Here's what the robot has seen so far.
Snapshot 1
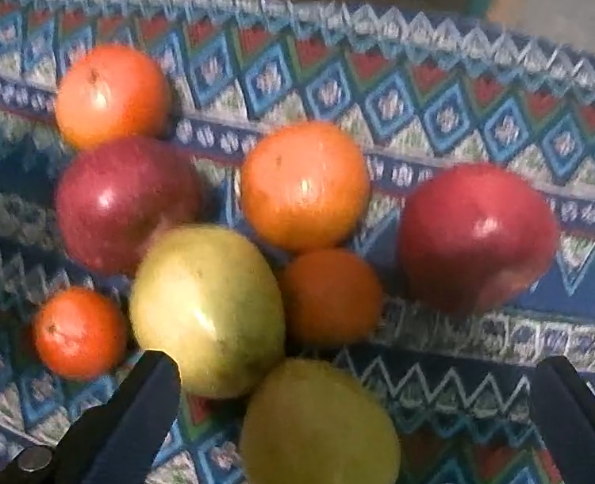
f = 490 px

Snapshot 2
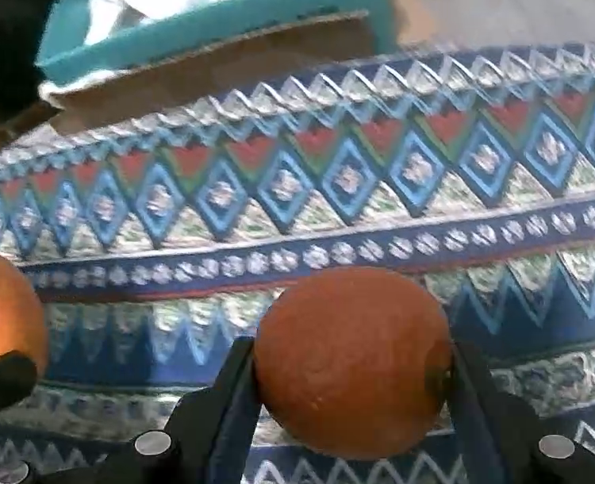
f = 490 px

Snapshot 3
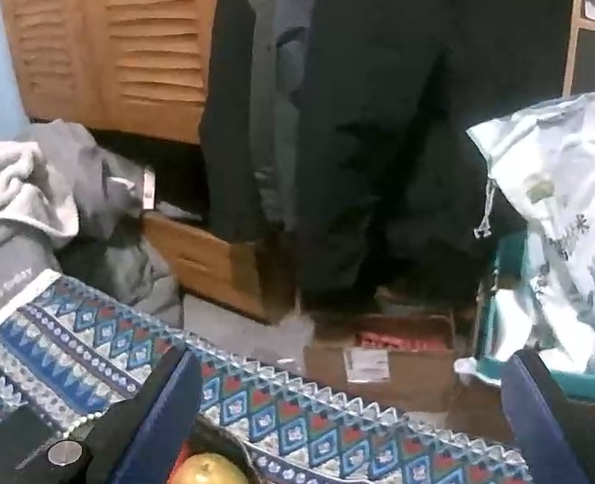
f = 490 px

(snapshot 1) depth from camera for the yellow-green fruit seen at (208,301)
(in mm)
Estimated at 187 millimeters.
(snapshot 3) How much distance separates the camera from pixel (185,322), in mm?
1127 millimeters or so.
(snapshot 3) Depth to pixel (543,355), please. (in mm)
Estimated at 577 millimeters.
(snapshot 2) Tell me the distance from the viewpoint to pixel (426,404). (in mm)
102 millimeters or so.
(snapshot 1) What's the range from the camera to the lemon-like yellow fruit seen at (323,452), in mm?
It's roughly 167 millimeters from the lens.
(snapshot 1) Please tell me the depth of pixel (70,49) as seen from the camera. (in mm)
About 297 millimeters from the camera.
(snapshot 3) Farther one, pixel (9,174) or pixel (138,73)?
pixel (138,73)
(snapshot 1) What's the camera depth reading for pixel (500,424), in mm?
213 millimeters or so.
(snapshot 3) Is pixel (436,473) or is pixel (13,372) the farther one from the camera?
Pixel (13,372) is the more distant one.
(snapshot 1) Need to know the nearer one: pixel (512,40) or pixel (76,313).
Pixel (76,313) is nearer the lens.
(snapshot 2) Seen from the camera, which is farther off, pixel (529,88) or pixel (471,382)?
Pixel (529,88) is further.
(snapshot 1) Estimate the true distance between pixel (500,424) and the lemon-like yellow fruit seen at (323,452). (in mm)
Approximately 102 millimeters.
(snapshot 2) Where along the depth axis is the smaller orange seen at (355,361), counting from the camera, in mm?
99 millimeters from the camera.
